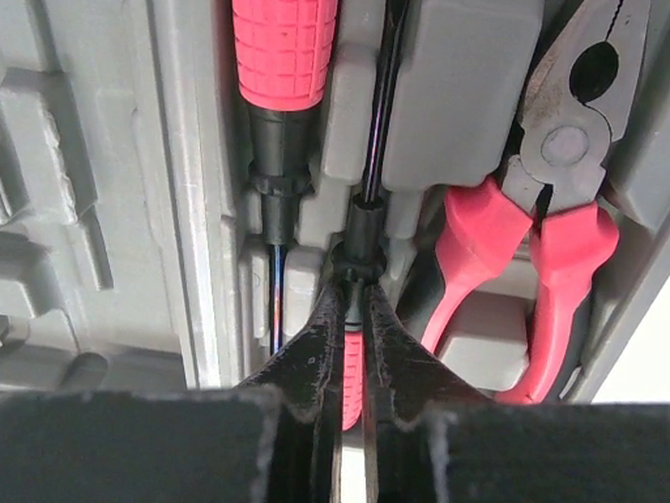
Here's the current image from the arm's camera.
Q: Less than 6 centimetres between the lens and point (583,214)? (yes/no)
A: no
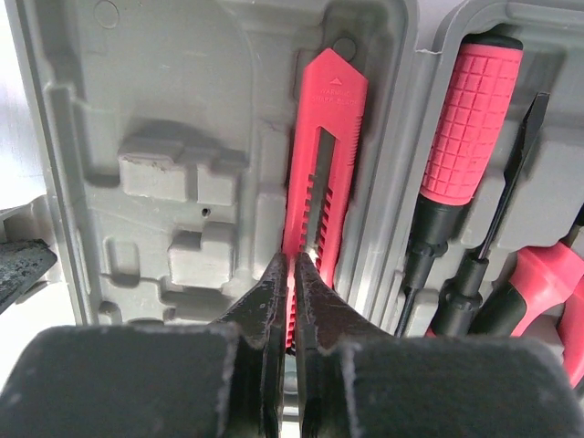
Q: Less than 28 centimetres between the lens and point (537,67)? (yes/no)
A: yes
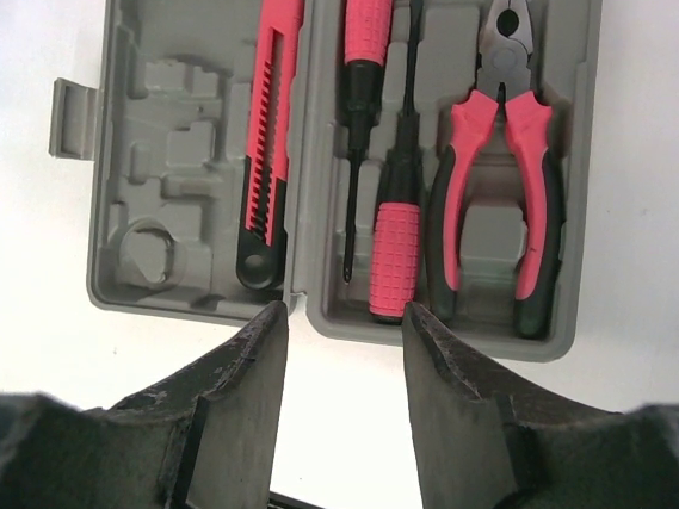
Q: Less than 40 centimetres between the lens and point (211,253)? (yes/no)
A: yes
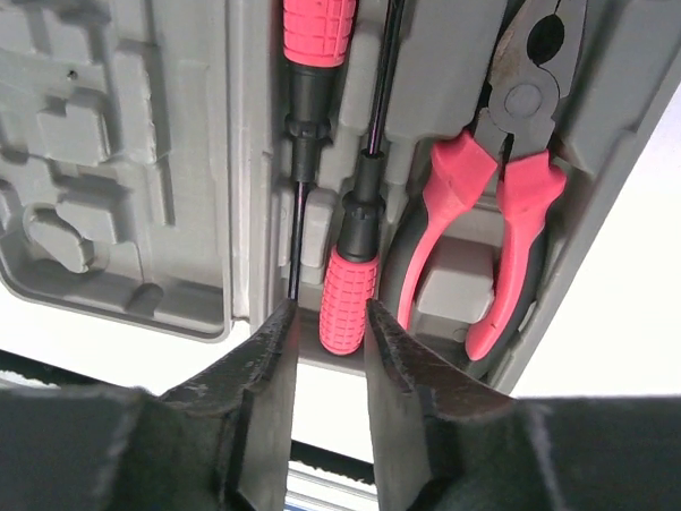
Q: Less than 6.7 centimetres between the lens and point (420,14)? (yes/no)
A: no
